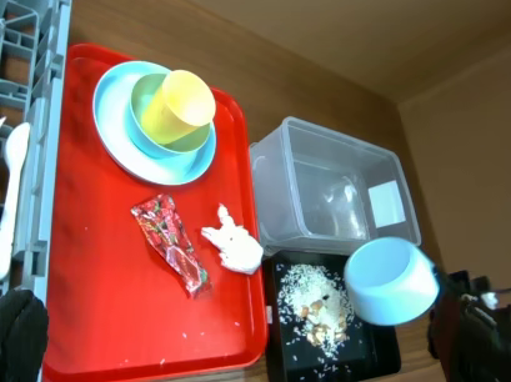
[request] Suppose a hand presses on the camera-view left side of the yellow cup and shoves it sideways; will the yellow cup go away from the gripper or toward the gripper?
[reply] toward the gripper
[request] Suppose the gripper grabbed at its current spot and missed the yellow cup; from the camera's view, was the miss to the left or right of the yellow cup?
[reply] right
